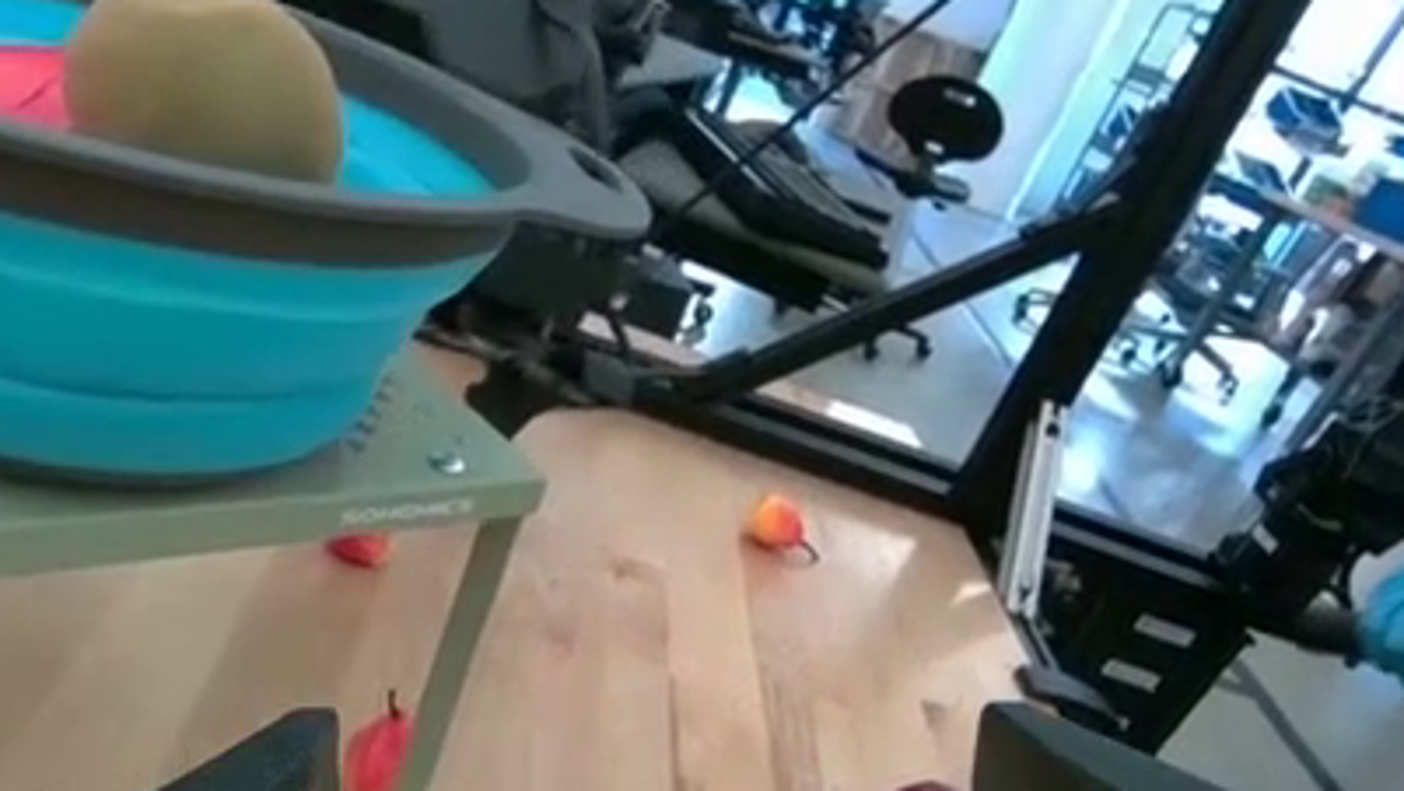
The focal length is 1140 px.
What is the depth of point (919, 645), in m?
0.64
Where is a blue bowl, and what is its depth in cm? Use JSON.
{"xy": [99, 309], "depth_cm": 19.1}
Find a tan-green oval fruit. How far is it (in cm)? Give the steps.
Position in the image: (201, 82)
Edges: (66, 47), (339, 96)
Apparent size = sqrt((339 - 66)**2 + (96 - 47)**2) = 277 px
True size ~ 5.4 cm
Distance = focal length * true size / apparent size = 1140 * 5.4 / 277 = 22.2 cm
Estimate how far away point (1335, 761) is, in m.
2.77
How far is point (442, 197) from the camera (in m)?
0.20
